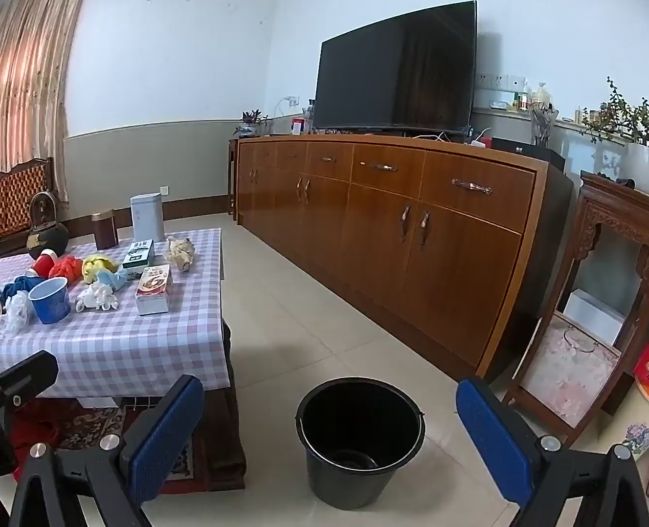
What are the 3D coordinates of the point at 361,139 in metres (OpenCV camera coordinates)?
(0.145, -0.504, 1.139)

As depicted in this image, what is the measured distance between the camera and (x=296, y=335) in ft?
3.706

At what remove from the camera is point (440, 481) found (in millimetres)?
560

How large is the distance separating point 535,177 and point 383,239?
2.028 feet

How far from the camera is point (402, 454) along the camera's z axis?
1.673ft

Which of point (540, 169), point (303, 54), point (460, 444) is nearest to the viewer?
point (540, 169)

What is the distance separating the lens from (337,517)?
47.6 centimetres

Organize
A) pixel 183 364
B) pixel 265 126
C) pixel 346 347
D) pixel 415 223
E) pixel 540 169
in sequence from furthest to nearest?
pixel 265 126 > pixel 346 347 > pixel 415 223 > pixel 540 169 > pixel 183 364

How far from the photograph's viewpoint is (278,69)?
8.169ft

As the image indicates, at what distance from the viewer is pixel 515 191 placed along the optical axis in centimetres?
66.7

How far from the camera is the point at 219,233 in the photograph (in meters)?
0.783

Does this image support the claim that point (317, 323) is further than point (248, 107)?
No

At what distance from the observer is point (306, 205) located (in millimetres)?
1565

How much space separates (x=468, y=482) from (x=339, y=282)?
103.6 cm

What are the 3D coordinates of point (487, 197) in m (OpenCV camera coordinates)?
(0.455, -0.196, 0.744)

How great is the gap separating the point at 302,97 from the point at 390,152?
160.4 centimetres

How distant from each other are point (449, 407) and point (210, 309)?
2.573ft

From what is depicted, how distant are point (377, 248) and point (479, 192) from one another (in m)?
0.486

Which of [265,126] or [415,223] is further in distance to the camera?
[265,126]

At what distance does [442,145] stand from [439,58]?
22.41 inches

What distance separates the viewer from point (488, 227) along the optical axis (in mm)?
757

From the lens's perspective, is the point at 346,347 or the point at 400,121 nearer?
the point at 346,347

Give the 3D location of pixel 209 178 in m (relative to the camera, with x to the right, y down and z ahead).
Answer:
(-1.147, -0.864, 2.770)
